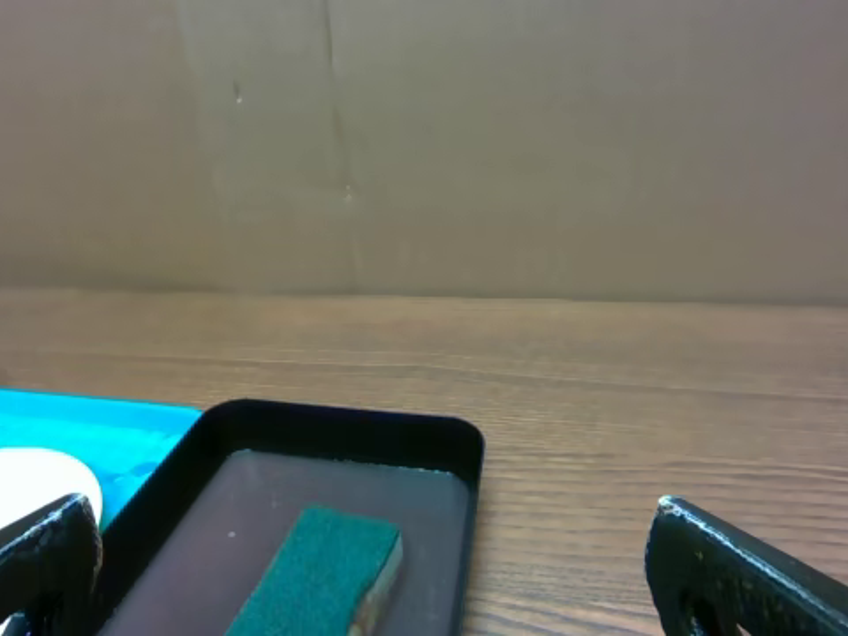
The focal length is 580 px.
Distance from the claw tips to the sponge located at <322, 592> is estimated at 19.7 cm.
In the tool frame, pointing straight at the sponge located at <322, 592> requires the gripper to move down.
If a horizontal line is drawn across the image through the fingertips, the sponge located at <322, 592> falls below it.
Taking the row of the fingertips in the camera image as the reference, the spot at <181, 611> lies below it.
